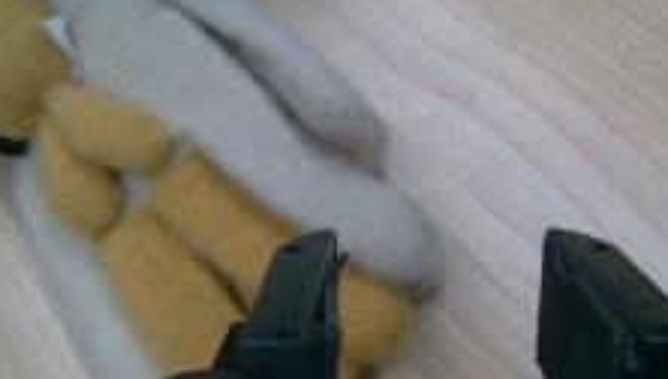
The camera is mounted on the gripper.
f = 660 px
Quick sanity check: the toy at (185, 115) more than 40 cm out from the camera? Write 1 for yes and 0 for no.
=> 0
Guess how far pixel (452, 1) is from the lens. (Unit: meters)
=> 0.208 m
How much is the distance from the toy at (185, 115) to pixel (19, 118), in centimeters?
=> 3.9 cm
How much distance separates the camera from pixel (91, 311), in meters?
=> 0.165 m
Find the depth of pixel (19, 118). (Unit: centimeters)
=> 15.8 cm
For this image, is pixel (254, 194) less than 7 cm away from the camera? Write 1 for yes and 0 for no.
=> 0
